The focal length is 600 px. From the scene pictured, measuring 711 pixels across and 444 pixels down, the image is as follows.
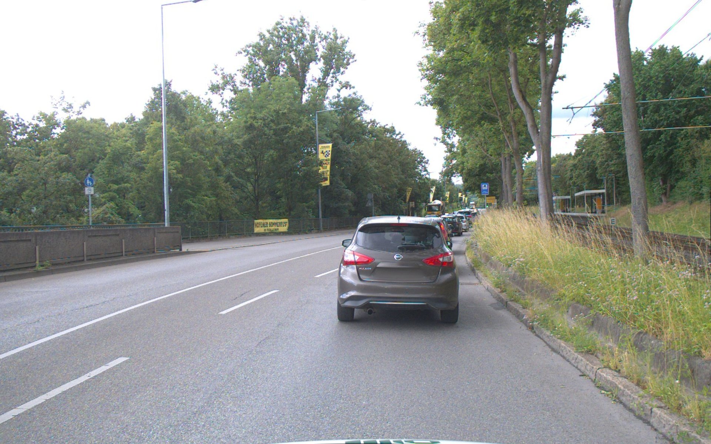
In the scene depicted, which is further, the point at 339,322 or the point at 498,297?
the point at 498,297

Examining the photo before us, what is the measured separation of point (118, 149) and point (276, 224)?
49.3 ft

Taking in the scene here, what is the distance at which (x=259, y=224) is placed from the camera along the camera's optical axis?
44.2m

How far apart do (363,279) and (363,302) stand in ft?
1.02

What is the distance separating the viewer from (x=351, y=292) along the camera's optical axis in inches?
324

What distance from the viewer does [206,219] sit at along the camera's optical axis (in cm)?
3903

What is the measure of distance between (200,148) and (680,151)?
115 ft

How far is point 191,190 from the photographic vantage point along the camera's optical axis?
1524 inches

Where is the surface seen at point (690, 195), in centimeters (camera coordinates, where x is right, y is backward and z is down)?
(2427, -4412, -163)

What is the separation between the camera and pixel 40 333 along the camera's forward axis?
764cm

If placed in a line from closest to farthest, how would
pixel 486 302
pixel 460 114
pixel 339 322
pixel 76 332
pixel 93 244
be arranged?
pixel 76 332, pixel 339 322, pixel 486 302, pixel 93 244, pixel 460 114

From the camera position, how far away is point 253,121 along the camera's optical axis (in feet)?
161

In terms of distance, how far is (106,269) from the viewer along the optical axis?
16.9 m

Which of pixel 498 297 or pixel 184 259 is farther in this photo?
pixel 184 259

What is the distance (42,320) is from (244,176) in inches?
1560

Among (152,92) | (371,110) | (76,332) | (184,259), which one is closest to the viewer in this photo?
(76,332)

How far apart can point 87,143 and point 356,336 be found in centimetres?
3217

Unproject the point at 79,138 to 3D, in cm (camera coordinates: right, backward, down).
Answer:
(-1630, -3457, -438)

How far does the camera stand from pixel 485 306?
1044cm

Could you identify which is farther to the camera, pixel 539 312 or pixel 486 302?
pixel 486 302

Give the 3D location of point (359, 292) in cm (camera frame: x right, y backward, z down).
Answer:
(-3, -814, 97)

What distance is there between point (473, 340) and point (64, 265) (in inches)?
509

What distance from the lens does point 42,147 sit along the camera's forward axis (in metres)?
33.9
